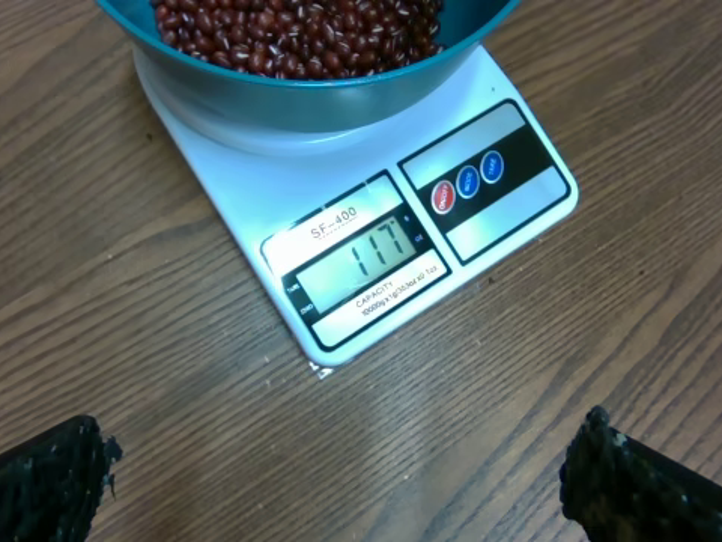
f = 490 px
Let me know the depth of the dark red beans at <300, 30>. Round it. The camera is 0.19 m from the dark red beans at <300, 30>.
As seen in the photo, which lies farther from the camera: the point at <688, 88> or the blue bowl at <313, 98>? The point at <688, 88> is further away.
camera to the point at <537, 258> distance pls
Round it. Roughly 0.24 m from the viewpoint.
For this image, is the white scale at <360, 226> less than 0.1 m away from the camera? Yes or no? No
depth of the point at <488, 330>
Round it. 0.23 m.
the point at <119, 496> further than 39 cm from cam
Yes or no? No
